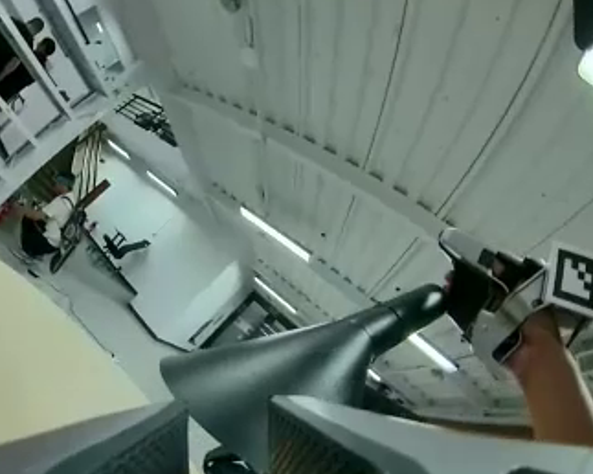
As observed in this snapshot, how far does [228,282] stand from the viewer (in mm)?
5111

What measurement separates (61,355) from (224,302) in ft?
15.358

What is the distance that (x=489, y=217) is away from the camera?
2.047 metres

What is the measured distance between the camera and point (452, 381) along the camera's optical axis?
12.443ft

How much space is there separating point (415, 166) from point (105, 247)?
18.029ft

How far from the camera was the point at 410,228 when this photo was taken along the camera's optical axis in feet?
7.933

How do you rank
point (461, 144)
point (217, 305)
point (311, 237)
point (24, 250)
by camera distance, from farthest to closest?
point (217, 305) → point (311, 237) → point (24, 250) → point (461, 144)

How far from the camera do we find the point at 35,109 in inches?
158.77

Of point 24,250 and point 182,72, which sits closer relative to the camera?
point 24,250

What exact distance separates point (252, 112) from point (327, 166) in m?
1.095

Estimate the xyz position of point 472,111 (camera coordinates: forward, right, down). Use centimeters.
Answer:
(160.9, 111.0, -77.7)

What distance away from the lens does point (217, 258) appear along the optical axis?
5.235 m

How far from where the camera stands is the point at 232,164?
4143mm

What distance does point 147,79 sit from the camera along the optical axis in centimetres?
292.7

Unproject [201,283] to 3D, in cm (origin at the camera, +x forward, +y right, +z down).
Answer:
(497.0, -177.5, 87.8)

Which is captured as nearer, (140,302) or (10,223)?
(10,223)

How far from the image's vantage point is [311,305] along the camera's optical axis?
547.8cm

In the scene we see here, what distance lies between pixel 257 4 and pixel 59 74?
16.406ft

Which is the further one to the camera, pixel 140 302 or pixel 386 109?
pixel 140 302

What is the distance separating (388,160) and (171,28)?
270.7 cm

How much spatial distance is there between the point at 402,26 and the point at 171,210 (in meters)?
5.094

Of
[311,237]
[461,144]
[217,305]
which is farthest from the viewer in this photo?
[217,305]

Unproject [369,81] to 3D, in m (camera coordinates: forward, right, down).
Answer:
(1.923, 0.554, -1.105)
